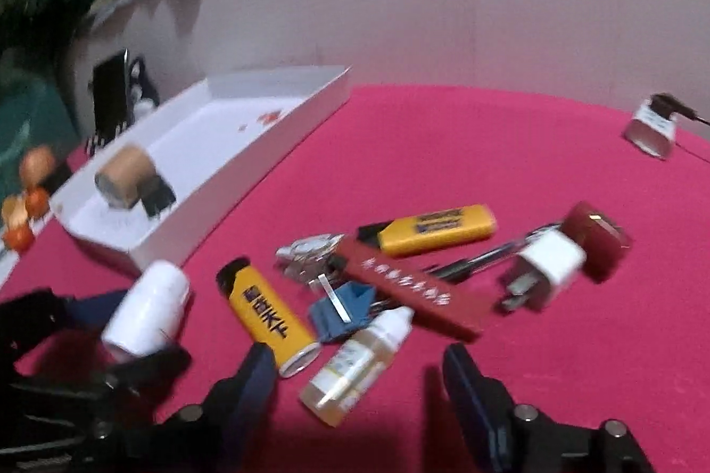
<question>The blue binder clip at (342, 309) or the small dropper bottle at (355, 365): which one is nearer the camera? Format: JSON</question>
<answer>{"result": "small dropper bottle"}</answer>
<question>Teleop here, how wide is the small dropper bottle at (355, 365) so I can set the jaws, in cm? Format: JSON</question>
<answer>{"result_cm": 2}</answer>
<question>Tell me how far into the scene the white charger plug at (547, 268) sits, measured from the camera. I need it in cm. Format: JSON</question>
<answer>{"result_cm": 13}</answer>
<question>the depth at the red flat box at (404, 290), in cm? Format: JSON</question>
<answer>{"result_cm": 14}</answer>
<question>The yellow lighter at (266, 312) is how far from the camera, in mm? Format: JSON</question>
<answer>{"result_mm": 155}</answer>
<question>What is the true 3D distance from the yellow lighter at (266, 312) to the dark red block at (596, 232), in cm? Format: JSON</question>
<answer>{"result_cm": 18}</answer>
